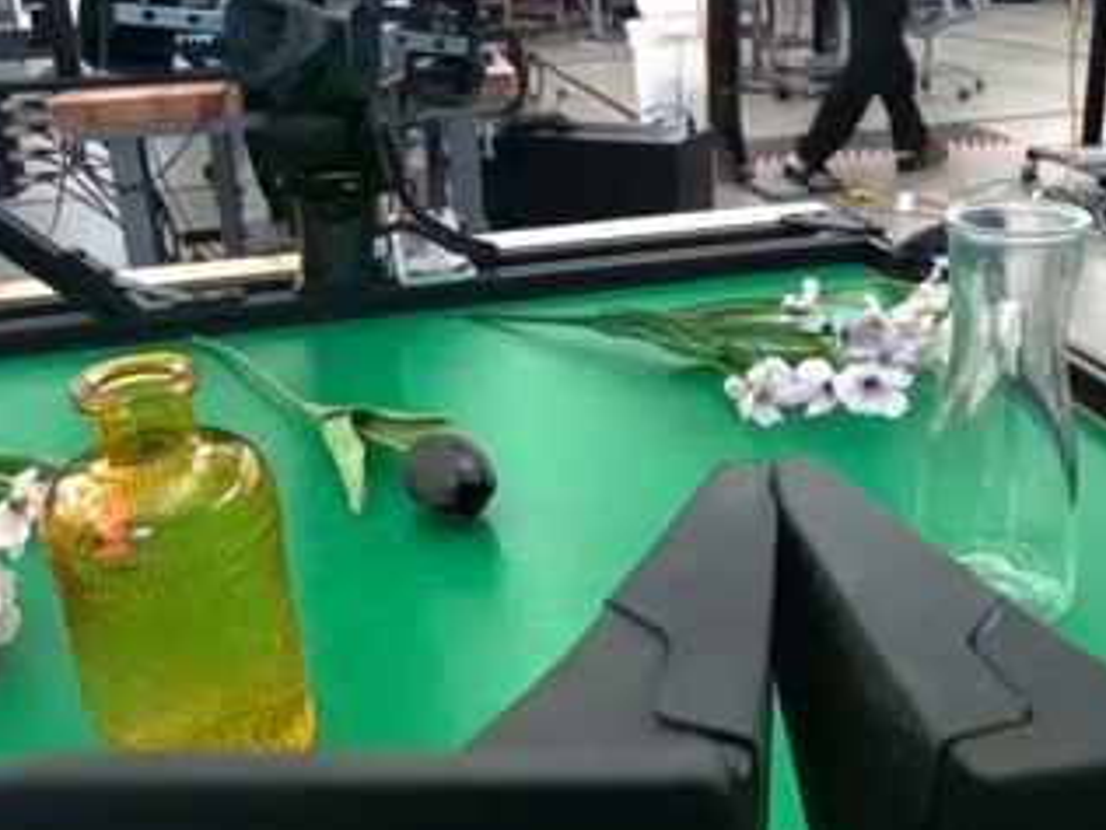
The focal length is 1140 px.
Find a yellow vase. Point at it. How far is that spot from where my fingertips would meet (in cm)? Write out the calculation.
Where the fingertips would meet: at (747, 518), depth ≈ 10.9 cm
Yellow vase: at (169, 565), depth ≈ 32.0 cm
Ahead = object depth - fingertip depth = 32.0 - 10.9 = 21.1 cm
Right of the fingertips ≈ -14.3 cm
Down from the fingertips ≈ 5.0 cm
Straight-line distance = √(ahead² + right² + down²) = √(21.1² + (-14.3)² + 5.0²) = 26.0 cm
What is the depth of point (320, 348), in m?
0.755
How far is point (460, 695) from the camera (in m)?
0.407
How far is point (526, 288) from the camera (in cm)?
85.5
